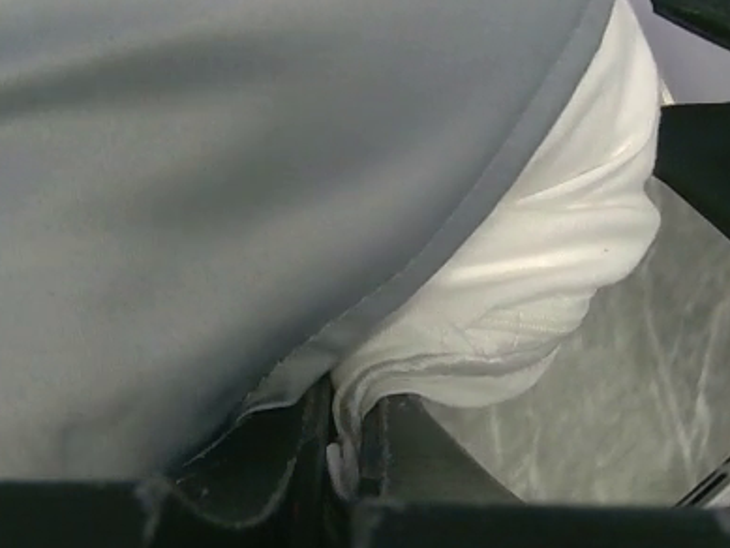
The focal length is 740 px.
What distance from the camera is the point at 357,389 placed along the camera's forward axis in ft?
0.37

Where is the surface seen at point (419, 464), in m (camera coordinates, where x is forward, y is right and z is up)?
(0.085, 0.006, -0.022)

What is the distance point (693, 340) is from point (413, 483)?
0.46 metres

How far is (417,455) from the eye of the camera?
0.09 metres

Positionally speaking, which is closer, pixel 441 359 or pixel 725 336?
pixel 441 359

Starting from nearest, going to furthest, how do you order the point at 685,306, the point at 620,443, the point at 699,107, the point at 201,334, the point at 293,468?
the point at 293,468, the point at 201,334, the point at 699,107, the point at 620,443, the point at 685,306

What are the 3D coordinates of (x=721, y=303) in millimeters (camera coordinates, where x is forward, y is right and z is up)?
(509, 252, -21)

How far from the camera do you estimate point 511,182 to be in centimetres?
12.3

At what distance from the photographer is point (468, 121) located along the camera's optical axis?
11.7 cm

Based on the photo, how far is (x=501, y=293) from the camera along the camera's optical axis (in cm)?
12.7

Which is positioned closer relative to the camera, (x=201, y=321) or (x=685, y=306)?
(x=201, y=321)

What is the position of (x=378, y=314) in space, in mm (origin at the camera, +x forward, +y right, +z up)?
(118, 2, -6)

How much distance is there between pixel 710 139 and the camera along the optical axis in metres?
0.27

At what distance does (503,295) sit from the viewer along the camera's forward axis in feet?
0.42

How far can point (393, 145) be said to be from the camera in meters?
0.11

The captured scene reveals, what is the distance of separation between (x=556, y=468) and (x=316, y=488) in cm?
34.4

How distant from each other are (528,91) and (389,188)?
0.098ft

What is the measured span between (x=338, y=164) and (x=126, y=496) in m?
0.08

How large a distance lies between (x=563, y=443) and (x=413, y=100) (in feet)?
1.09

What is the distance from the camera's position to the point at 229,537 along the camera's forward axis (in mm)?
43

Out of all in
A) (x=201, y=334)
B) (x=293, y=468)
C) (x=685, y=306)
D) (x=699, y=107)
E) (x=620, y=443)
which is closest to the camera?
(x=293, y=468)

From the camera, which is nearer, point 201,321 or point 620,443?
point 201,321
